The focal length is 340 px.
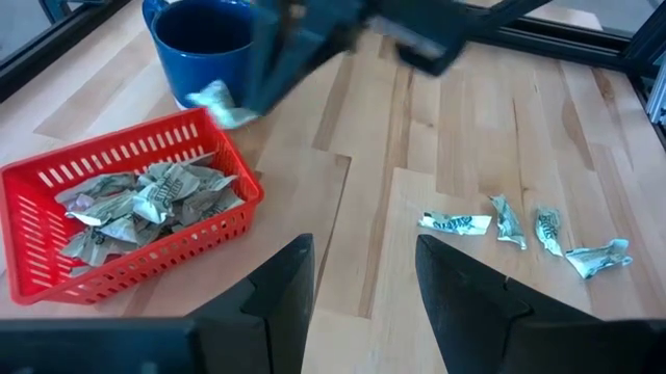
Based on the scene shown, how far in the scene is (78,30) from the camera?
40.6 centimetres

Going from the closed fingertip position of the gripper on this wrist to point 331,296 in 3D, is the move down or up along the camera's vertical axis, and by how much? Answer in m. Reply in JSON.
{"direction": "down", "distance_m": 0.063}

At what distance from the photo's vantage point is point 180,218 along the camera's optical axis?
258 mm

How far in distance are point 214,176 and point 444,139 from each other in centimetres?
24.3

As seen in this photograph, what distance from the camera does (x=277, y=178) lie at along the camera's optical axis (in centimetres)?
31.9

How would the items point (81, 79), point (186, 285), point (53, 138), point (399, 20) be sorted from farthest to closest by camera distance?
1. point (81, 79)
2. point (53, 138)
3. point (186, 285)
4. point (399, 20)

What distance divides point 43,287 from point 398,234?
253mm

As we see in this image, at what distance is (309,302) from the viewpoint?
3.69 inches

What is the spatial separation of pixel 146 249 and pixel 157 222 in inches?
0.94

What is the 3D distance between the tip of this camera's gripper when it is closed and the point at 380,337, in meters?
0.164

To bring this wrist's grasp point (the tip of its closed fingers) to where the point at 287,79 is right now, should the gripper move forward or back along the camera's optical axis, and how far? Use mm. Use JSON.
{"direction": "forward", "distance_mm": 90}

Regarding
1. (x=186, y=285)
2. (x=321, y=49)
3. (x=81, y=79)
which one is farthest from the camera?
(x=81, y=79)

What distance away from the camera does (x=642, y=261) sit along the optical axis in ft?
0.999

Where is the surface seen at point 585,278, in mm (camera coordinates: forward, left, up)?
(288, -215, -77)

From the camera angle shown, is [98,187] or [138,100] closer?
[98,187]

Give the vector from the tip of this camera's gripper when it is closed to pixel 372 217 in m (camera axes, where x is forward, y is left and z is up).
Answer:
(0.195, -0.022, -0.006)

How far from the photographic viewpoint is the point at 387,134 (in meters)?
0.368

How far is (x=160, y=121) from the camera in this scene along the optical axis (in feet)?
0.894

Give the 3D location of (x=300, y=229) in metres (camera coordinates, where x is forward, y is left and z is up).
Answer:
(0.291, 0.031, -0.033)

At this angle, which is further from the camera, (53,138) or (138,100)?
(138,100)

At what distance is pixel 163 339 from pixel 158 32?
13.56 inches

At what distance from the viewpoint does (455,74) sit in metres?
0.446

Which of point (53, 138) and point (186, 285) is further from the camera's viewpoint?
point (53, 138)

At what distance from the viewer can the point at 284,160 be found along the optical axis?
1.092 ft

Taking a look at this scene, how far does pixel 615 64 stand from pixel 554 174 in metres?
0.272

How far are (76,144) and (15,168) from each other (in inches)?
1.55

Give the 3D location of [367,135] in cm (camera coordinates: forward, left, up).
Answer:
(36.5, -3.5, 5.9)
